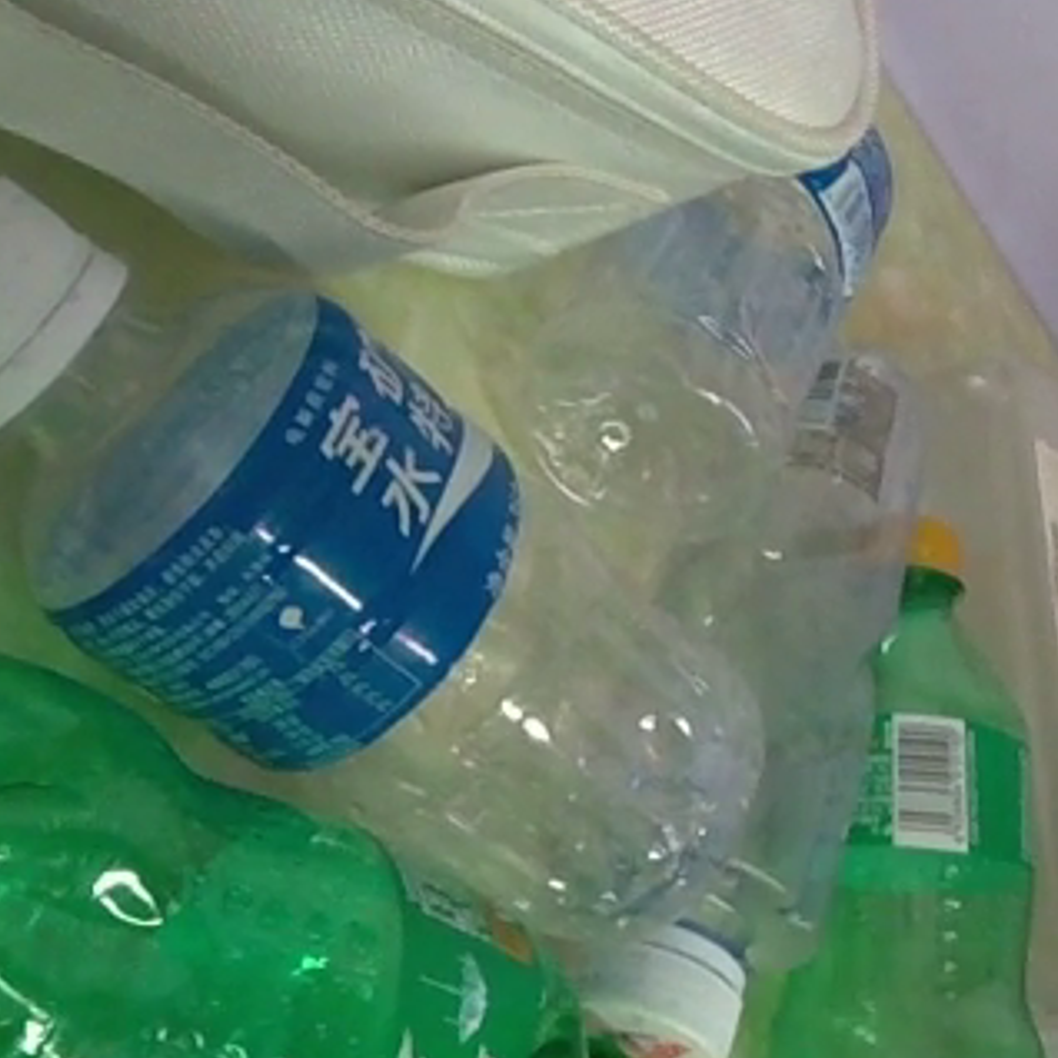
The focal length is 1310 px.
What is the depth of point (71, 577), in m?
0.178
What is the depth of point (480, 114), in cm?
21.3
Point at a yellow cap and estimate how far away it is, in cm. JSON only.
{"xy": [936, 547], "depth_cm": 35.5}
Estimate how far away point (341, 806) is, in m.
0.205
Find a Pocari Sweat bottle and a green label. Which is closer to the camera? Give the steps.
Pocari Sweat bottle: at (271, 530), depth ≈ 17.4 cm
Green label: at (943, 793), depth ≈ 30.2 cm
Depths: 17.4 < 30.2
Closer: Pocari Sweat bottle
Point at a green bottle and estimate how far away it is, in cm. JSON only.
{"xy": [234, 1026], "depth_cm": 15.5}
